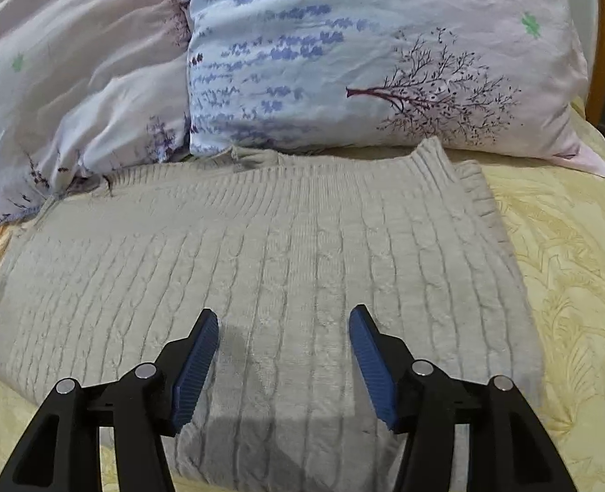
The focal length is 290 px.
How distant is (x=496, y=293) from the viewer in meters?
0.12

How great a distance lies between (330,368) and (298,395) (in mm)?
17

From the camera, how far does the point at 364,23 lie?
150mm

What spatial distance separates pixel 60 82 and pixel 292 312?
325mm

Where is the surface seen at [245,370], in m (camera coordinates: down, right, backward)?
(0.053, -0.024, -0.113)

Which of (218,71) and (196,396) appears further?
(218,71)

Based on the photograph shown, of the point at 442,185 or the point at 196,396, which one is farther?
the point at 442,185

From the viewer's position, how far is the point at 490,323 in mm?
108

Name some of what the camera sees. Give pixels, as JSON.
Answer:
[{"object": "beige cable-knit sweater", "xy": [265, 263]}, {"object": "yellow patterned cover", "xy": [589, 287]}]

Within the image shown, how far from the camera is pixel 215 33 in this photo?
0.582ft

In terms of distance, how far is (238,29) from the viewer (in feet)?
0.56

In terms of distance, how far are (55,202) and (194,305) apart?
312 millimetres

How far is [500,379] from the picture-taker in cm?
6.4

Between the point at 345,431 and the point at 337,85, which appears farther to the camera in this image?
the point at 337,85

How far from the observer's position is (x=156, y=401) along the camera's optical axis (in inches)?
2.51

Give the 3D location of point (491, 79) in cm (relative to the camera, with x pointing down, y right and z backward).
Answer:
(-12.0, 14.2, -15.2)

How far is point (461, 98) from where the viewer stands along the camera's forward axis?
0.550 ft

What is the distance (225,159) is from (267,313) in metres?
0.16
